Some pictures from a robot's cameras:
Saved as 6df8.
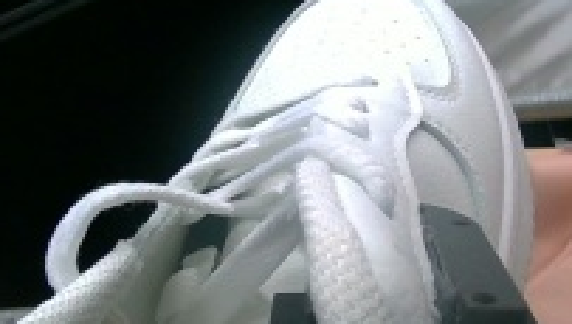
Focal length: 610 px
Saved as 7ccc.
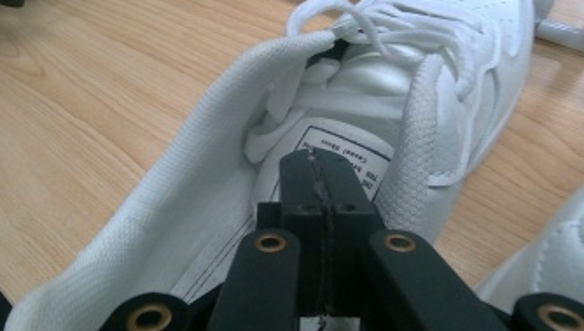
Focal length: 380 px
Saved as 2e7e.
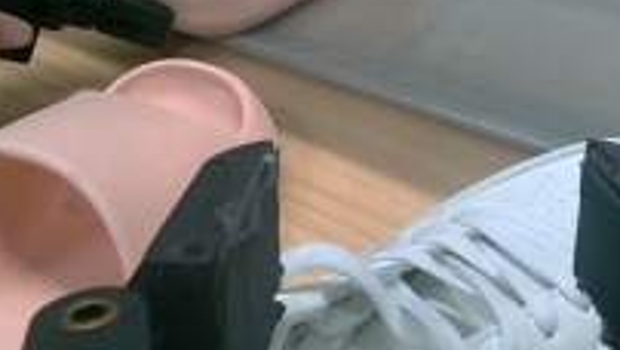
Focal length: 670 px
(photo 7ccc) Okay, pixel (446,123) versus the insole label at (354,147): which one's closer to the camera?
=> Pixel (446,123)
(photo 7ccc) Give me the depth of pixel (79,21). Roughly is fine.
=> 0.3 m
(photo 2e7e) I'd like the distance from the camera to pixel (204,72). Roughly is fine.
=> 0.3 m
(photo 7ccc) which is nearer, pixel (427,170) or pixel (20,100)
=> Pixel (427,170)
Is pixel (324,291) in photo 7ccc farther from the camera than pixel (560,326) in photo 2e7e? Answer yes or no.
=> No
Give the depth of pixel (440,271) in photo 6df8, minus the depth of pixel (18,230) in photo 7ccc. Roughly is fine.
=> -0.1 m
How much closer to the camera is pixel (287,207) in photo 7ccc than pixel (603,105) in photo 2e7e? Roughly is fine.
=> 0.2 m
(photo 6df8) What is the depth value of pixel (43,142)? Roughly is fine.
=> 1.2 m
